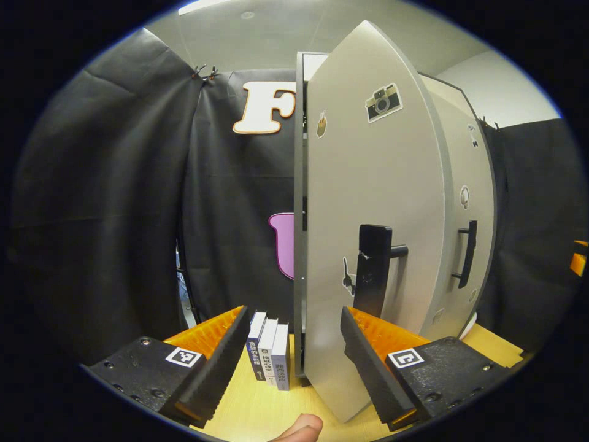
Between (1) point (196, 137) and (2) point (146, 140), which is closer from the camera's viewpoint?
(2) point (146, 140)

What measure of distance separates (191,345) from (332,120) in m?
0.313

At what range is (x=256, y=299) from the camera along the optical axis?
26.97 inches

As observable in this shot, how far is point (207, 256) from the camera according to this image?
63.8 cm

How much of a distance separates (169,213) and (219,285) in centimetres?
34.6

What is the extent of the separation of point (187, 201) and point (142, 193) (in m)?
0.198

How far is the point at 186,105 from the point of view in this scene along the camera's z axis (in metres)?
0.526

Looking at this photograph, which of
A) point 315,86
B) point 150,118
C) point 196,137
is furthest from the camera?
point 196,137

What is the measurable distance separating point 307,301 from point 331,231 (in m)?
0.170

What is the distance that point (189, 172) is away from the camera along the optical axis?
60.1 centimetres

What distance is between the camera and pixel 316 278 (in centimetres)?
29.6

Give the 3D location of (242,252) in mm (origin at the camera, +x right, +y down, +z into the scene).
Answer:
(-185, 124, 667)

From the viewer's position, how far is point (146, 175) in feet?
1.375

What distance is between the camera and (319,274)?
289 millimetres

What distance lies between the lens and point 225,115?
0.619 meters

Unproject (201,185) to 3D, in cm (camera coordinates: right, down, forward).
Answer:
(-32.5, -14.3, 62.2)

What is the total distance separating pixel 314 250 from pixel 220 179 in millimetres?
494

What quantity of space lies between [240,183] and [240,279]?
0.392 metres

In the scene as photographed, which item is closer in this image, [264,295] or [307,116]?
[307,116]

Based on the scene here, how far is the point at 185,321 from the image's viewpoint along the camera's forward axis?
0.611 m

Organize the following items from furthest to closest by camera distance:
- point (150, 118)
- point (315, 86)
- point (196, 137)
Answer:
point (196, 137), point (150, 118), point (315, 86)

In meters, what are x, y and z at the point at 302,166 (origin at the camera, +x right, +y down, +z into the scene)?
(0.012, -0.104, 0.314)
